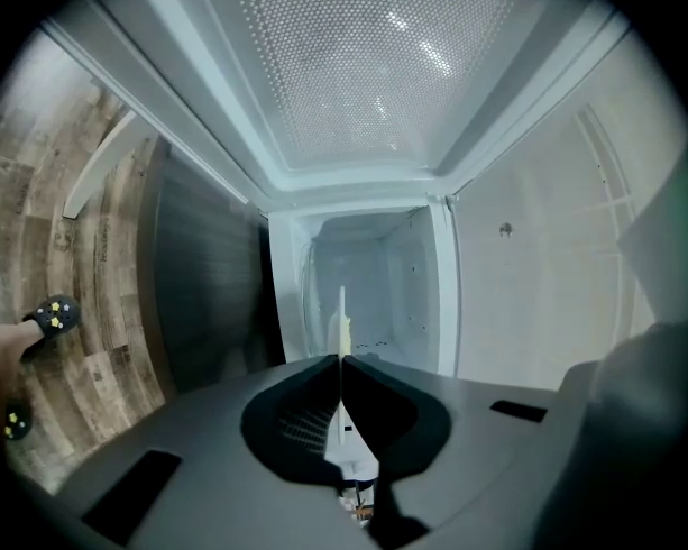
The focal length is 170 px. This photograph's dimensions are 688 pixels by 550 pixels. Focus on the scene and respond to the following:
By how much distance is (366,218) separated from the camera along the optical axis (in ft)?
0.990

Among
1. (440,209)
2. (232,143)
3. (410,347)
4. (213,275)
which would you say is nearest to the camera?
(232,143)

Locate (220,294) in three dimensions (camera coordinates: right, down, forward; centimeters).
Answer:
(-10.6, 1.7, 12.6)

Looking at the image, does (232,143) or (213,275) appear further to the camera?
(213,275)

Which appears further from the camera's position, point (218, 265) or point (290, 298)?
point (290, 298)

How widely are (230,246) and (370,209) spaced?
6.32 inches

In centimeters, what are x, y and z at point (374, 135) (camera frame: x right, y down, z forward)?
(2.4, -10.6, 10.7)

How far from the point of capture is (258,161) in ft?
0.325

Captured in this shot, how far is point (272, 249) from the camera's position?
0.192 meters

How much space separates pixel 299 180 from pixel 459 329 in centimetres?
26.2

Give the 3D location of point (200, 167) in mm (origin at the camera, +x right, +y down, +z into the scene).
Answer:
(-102, -77, 86)

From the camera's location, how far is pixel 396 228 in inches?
12.66

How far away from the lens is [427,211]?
0.666ft

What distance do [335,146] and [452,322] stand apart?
0.238 m

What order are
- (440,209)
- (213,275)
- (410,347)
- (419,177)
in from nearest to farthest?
(213,275)
(419,177)
(440,209)
(410,347)

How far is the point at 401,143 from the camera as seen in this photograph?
11.4 cm

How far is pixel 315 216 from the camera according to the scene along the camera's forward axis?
0.670 ft

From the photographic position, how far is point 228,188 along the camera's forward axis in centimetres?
12.1

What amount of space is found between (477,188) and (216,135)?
0.230 m

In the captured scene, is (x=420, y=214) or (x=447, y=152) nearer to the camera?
(x=447, y=152)

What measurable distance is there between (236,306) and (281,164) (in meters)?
0.137

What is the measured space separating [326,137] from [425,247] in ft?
0.605

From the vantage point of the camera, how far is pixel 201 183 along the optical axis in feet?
0.320
